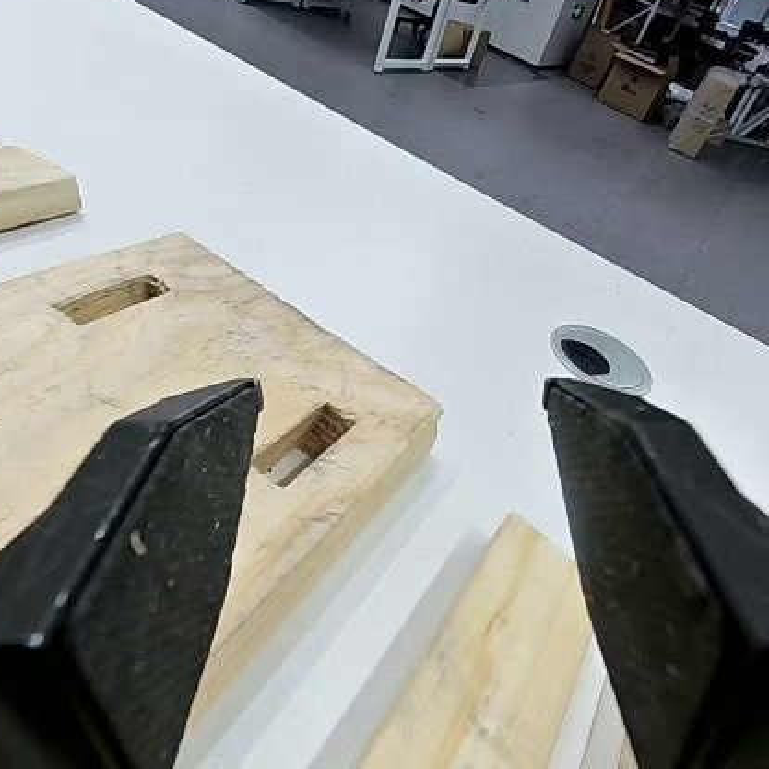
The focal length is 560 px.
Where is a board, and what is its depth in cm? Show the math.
Location: (482, 703)
Endpoints: (436, 638), (564, 714)
Apparent size = sqrt((564 - 436)^2 + (714 - 638)^2) = 149 px
Physical size: about 3.6 cm
Depth = focal length * physical size / apparent size = 560 * 3.6 / 149 = 13.5 cm
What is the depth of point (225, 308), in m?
0.21
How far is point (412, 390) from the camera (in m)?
0.20
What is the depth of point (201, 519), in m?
0.08
